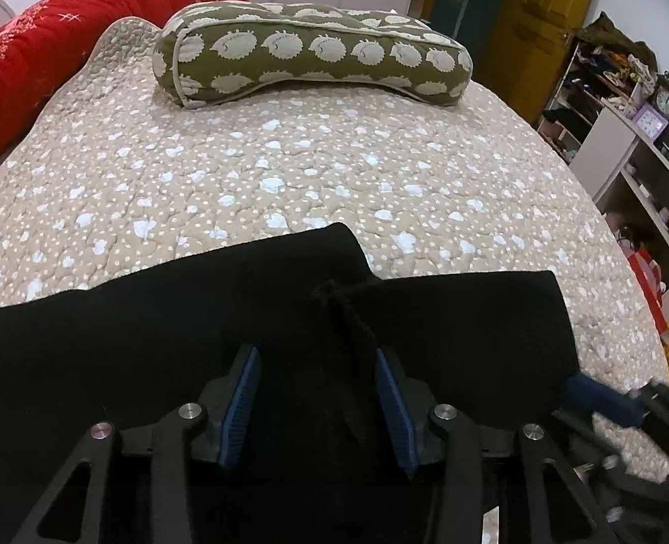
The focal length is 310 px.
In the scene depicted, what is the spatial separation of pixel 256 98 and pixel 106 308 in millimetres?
280

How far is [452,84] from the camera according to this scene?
1.113 feet

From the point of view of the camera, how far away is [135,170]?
20.6 centimetres

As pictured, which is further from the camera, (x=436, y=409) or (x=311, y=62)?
(x=311, y=62)

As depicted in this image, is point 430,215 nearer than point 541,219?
Yes

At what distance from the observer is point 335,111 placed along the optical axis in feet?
0.987

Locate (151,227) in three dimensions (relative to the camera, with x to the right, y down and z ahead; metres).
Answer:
(-0.117, -0.030, 0.173)

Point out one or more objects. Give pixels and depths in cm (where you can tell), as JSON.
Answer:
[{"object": "red blanket", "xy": [44, 59]}, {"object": "shelf", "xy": [630, 154]}, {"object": "olive pillow", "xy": [314, 61], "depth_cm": 28.2}, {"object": "beige quilt", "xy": [269, 169], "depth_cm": 22.5}, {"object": "black pants", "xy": [199, 344], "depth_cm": 12.2}]

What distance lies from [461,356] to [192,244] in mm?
162

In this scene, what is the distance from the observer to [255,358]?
0.363 feet

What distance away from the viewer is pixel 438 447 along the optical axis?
0.066 m

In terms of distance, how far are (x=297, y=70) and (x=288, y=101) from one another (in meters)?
0.039

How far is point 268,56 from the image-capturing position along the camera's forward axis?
25.5 cm

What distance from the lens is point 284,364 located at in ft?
0.424

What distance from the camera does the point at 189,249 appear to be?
0.168 m

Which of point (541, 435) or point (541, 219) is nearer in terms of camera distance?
point (541, 435)

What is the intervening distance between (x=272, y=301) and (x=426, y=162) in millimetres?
209

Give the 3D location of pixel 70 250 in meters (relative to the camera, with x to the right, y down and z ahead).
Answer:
(-0.176, -0.016, 0.150)
